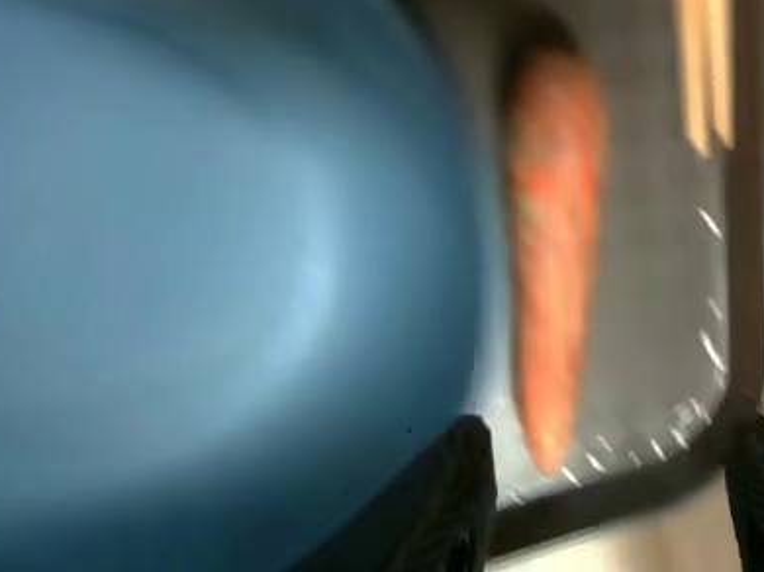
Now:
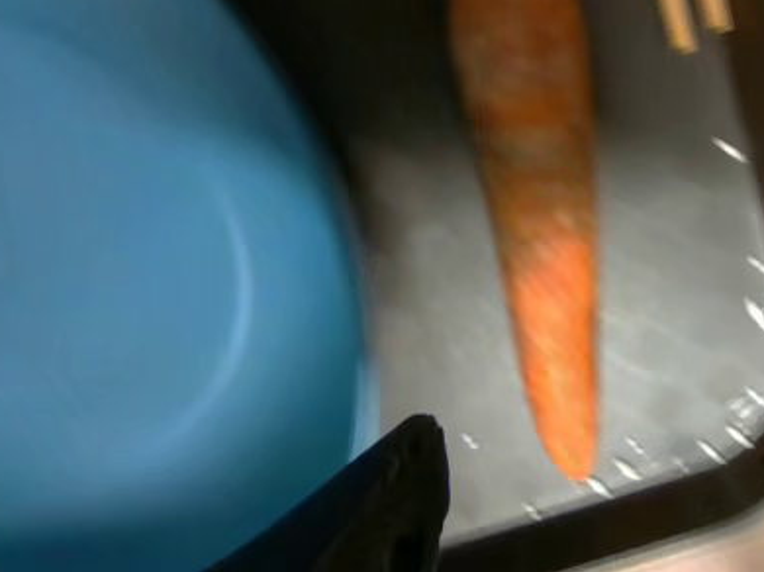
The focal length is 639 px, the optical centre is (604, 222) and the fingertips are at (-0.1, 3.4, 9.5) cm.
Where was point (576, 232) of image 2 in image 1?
[573, 285]
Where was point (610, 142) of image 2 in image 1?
[625, 207]
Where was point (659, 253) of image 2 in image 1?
[644, 293]
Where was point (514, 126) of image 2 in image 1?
[536, 196]
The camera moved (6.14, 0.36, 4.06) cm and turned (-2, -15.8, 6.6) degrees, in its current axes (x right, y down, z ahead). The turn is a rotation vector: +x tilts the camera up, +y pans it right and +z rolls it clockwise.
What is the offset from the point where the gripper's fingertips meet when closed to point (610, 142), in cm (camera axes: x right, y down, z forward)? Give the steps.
Same point in image 1: (625, 207)
Lens distortion: small
Without the rotation = (625, 207) rotated by (2, 15.8, -6.6) degrees = (804, 170)
Disparity in x = 804 - 610 = 194 px
Pixels from centre = 804 - 604 = 200 px
Depth = (focal length · move right - pixels from centre · move ahead) / disparity = (639 · 6.14 - 200 · 4.06) / 194 = (3923.46 - 812) / 194 = 3111.46 / 194 = 16.0 cm
Right of the camera = (x - centre x) · depth / focal length = (610 - 604) · 16.0 / 639 = 0.2 cm
Down from the camera = (y - centre y) · depth / focal length = (142 - 222) · 16.0 / 639 = -2.0 cm
From the fingertips = (right, down, depth) - fingertips = (0.2, -2.0, 16.0) - (-0.1, 3.4, 9.5) = (0.3, -5.4, 6.5) cm
Would the fingertips close on that exact spot? no
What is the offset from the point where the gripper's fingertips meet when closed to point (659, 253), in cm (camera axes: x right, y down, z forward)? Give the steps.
Same point in image 1: (644, 293)
Lens distortion: small
Without the rotation = (644, 293) rotated by (2, 15.8, -6.6) degrees = (835, 258)
Disparity in x = 835 - 659 = 176 px
Pixels from centre = 835 - 604 = 231 px
Depth = (focal length · move right - pixels from centre · move ahead) / disparity = (639 · 6.14 - 231 · 4.06) / 176 = (3923.46 - 937.86) / 176 = 2985.6 / 176 = 17.0 cm
Right of the camera = (x - centre x) · depth / focal length = (659 - 604) · 17.0 / 639 = 1.5 cm
Down from the camera = (y - centre y) · depth / focal length = (253 - 222) · 17.0 / 639 = 0.8 cm
From the fingertips = (right, down, depth) - fingertips = (1.5, 0.8, 17.0) - (-0.1, 3.4, 9.5) = (1.6, -2.6, 7.5) cm
Would the fingertips close on that exact spot? no
